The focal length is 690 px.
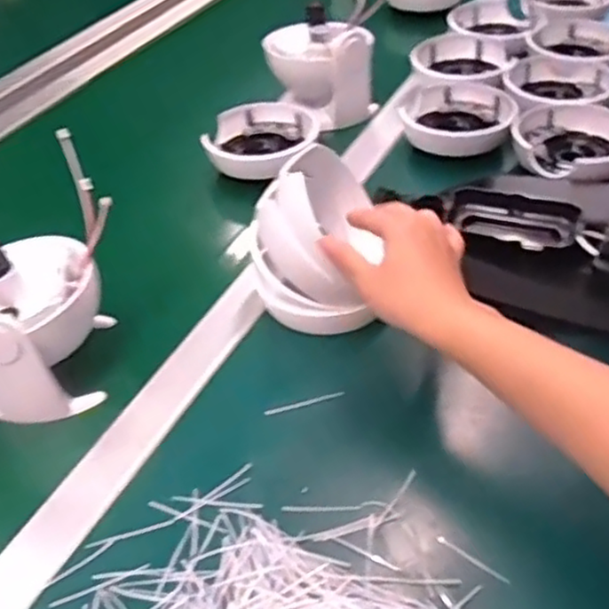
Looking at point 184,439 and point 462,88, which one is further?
point 462,88

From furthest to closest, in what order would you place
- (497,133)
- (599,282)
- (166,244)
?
(166,244) → (497,133) → (599,282)

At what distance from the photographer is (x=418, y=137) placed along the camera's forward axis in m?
0.73

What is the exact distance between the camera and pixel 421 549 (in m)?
0.39

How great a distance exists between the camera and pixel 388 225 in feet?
1.49

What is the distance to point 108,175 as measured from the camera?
4.615ft

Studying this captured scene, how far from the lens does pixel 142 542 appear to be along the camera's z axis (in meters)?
0.41

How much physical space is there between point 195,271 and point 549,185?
1.01 meters

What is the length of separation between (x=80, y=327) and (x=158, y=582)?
7.79 inches

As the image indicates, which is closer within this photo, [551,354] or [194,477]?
[551,354]

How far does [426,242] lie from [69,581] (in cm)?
29.8

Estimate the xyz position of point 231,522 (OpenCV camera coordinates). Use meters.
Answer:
(-0.046, 0.137, 0.418)

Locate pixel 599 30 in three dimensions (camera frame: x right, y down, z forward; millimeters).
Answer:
(362, -332, 876)

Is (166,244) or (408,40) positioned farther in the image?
(166,244)

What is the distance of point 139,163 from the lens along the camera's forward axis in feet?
4.70

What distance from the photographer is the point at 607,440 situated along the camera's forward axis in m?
0.34

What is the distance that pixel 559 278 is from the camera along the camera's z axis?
55.5cm

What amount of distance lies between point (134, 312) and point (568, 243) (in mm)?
1063

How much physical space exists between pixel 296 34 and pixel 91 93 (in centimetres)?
68.3

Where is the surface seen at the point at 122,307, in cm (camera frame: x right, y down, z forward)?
(-37.7, 1.0, 144.0)

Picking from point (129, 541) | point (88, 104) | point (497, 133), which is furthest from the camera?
point (88, 104)

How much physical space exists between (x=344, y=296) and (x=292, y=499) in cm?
14.8

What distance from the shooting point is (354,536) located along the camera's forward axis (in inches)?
15.81
